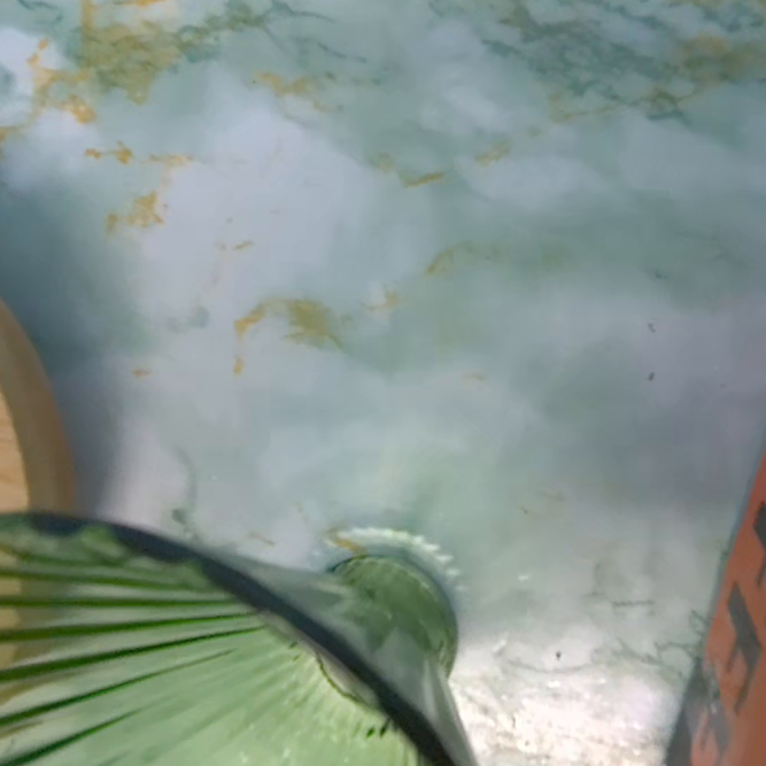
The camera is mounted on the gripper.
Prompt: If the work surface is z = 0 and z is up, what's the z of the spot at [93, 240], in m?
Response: 0.000 m

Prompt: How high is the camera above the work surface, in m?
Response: 0.136 m

